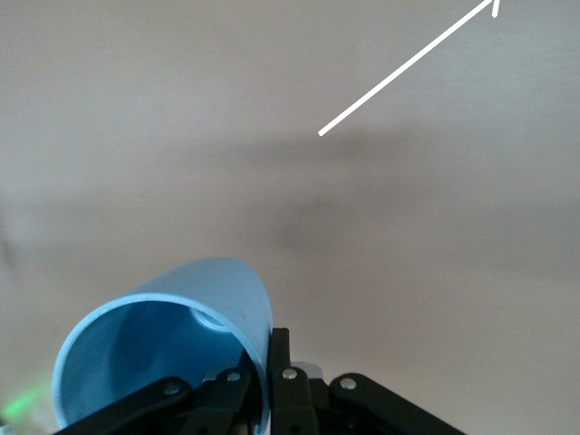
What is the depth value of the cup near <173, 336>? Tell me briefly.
20.0 centimeters or so.

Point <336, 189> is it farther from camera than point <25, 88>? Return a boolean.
False

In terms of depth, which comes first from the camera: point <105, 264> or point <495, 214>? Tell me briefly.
Point <495, 214>.

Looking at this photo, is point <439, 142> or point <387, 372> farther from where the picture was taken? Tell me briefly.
Point <387, 372> is more distant.

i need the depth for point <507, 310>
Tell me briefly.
Around 35.9 centimeters.

